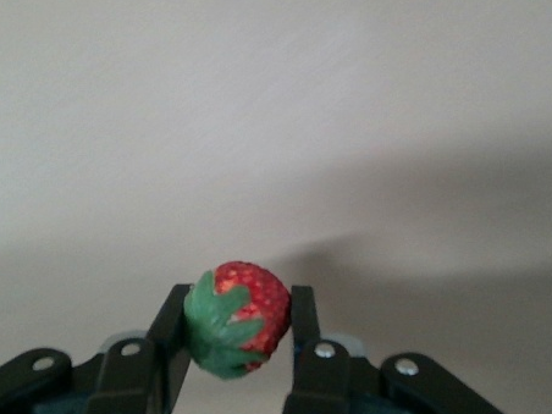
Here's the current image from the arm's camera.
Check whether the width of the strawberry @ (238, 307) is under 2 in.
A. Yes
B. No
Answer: A.
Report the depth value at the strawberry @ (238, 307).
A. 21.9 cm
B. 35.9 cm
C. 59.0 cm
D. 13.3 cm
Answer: D.
